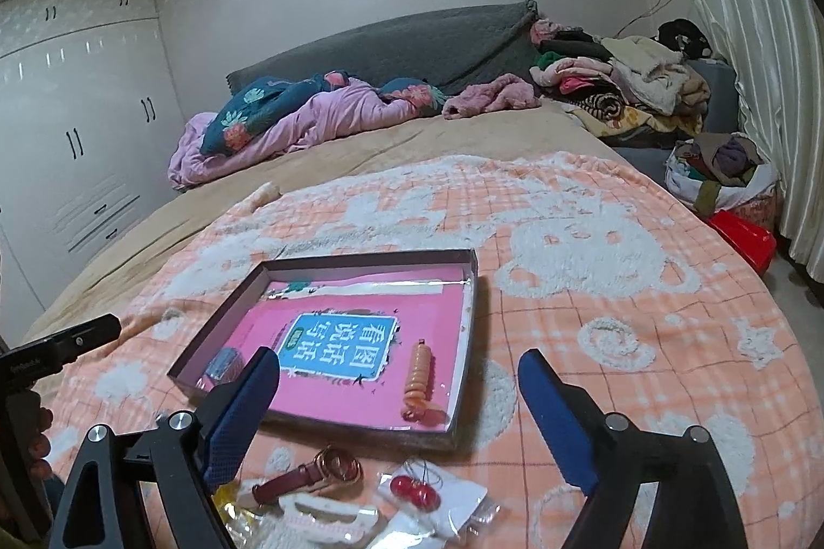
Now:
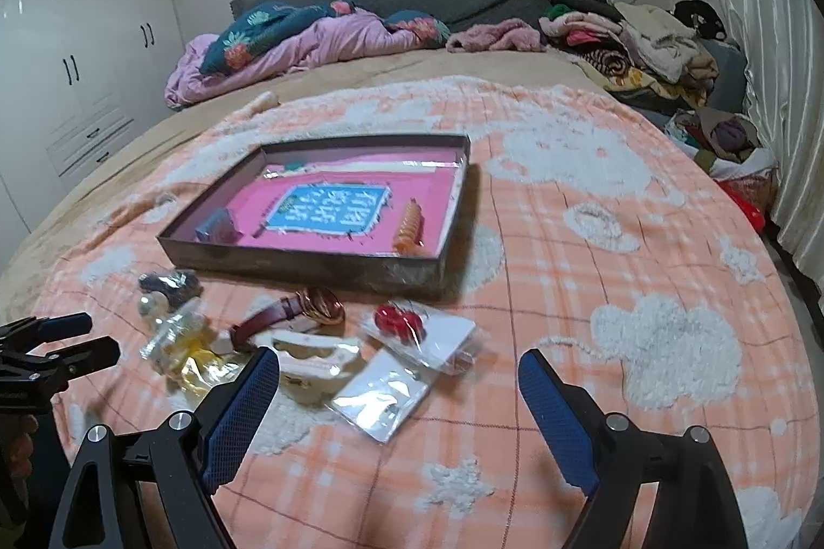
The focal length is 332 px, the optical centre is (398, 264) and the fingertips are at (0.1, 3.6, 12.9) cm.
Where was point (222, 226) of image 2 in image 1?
[231, 370]
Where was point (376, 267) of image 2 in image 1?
[390, 436]
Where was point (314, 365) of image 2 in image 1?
[337, 530]
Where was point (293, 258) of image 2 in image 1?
[307, 421]
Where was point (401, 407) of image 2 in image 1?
out of view
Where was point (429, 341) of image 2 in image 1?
[443, 508]
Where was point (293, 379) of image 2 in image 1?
[319, 541]
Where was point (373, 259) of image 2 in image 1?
[387, 431]
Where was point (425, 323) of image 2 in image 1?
[439, 490]
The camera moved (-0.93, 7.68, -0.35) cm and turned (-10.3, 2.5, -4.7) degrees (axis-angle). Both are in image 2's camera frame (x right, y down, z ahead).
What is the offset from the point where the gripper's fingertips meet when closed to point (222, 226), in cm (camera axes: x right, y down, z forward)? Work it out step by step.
In image 1: (231, 370)
Lens distortion: too large to triangulate
Depth ≈ 30.9 cm
Right of the camera ≈ -18.4 cm
Down from the camera ≈ -4.0 cm
Offset = (right, down, depth) - fingertips = (-18.4, -4.0, 30.9) - (0.1, 3.6, 12.9) = (-18.5, -7.6, 18.0) cm
Would the fingertips close on that exact spot? no
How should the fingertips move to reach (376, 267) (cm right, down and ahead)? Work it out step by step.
In image 1: (390, 436)
Lens distortion: too large to triangulate
Depth ≈ 22.8 cm
Right of the camera = (x - centre x) * depth / focal length = (376 - 398) * 22.8 / 332 = -1.5 cm
Down from the camera = (y - centre y) * depth / focal length = (267 - 264) * 22.8 / 332 = 0.2 cm
Offset = (right, down, depth) - fingertips = (-1.5, 0.2, 22.8) - (0.1, 3.6, 12.9) = (-1.6, -3.4, 9.9) cm
Would the fingertips close on that exact spot? no
